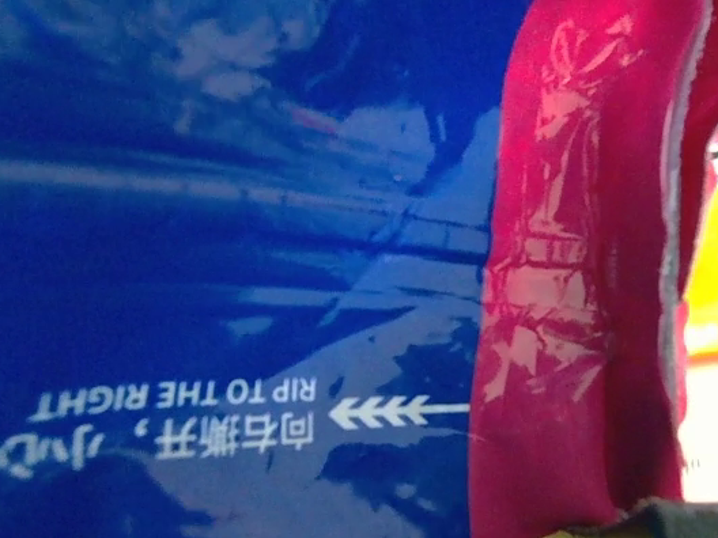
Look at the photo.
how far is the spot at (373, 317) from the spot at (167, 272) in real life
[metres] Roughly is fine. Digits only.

0.06

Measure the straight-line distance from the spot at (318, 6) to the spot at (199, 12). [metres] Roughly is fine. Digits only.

0.04

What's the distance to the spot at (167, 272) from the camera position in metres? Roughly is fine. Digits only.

0.16

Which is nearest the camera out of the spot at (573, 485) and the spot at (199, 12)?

spot at (573, 485)

